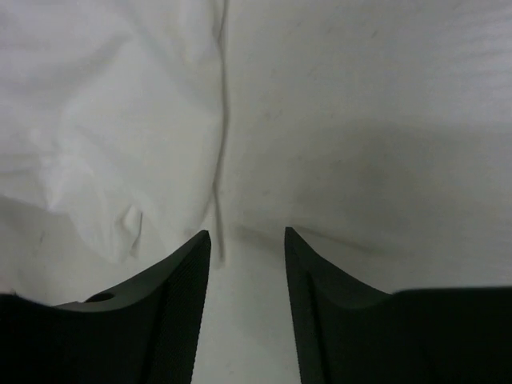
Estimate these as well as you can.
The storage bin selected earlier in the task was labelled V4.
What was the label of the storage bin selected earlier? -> The label was V4.
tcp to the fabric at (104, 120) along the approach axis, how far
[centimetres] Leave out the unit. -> 11.5
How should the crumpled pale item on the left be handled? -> It should be pinched gently at a raised fold and lifted slowly to avoid snagging or pulling it.
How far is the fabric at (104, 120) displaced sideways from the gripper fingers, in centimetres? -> left by 11.0
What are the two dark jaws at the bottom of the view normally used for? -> They are normally used for grasping and holding objects.
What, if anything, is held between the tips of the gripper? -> Nothing appears to be held between the tips of the gripper.
